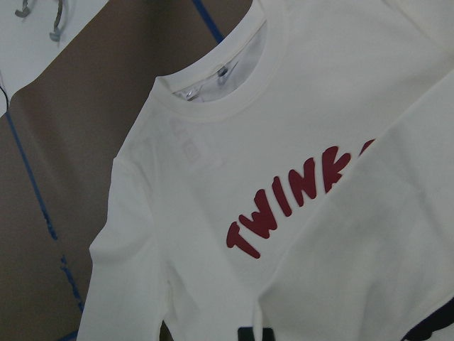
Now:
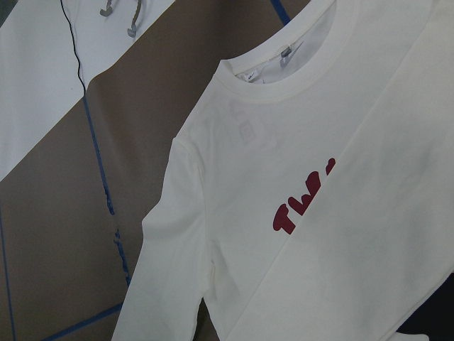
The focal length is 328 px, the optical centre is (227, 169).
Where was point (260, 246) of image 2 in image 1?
[213, 263]
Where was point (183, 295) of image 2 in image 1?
[141, 317]
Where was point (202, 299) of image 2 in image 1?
[163, 322]
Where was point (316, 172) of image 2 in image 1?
[263, 190]
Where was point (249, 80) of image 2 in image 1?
[188, 98]
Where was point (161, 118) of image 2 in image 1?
[98, 137]
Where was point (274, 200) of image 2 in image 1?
[226, 218]
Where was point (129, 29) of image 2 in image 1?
[51, 33]
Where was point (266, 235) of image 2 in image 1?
[221, 253]
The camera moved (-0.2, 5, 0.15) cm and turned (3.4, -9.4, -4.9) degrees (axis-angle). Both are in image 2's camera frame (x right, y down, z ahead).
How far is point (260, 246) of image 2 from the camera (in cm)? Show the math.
Match in image 1: (213, 263)
Lens distortion: small
With the camera's turn undone = (213, 263) rotated by (-3.4, 9.4, 4.9) degrees = (258, 286)
Parallax in y = 286 − 246 = 40 px
Pixels from centre = 286 − 169 = 117 px
Depth = (focal length × move down − pixels from centre × move ahead) / parallax = (328 × 5 − 117 × 0.15) / 40 = (1640 − 17.55) / 40 = 1622.45 / 40 = 40.6 cm
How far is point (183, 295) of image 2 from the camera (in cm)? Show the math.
Match in image 1: (141, 317)
Lens distortion: small
With the camera's turn undone = (141, 317) rotated by (-3.4, 9.4, 4.9) degrees = (182, 330)
Parallax in y = 330 − 295 = 35 px
Pixels from centre = 330 − 169 = 161 px
Depth = (focal length × move down − pixels from centre × move ahead) / parallax = (328 × 5 − 161 × 0.15) / 35 = (1640 − 24.15) / 35 = 1615.85 / 35 = 46.2 cm
